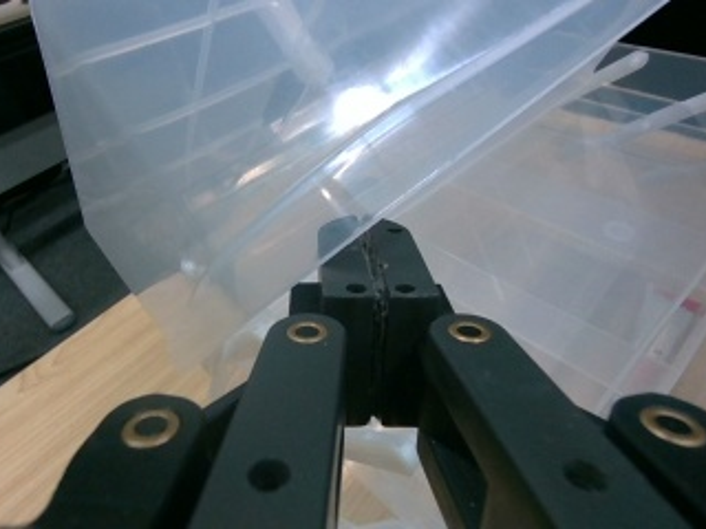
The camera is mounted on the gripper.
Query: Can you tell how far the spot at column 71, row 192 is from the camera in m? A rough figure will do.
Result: 1.8
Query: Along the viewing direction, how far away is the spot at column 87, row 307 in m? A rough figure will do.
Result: 1.3
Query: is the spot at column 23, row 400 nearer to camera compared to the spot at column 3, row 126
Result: yes
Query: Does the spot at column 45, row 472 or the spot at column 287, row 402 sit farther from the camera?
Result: spot at column 45, row 472
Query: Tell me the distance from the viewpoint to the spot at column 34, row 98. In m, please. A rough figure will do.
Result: 1.6
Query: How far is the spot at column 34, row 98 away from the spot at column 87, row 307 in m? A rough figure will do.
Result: 0.8
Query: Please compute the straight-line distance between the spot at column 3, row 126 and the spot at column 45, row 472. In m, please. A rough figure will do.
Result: 1.6
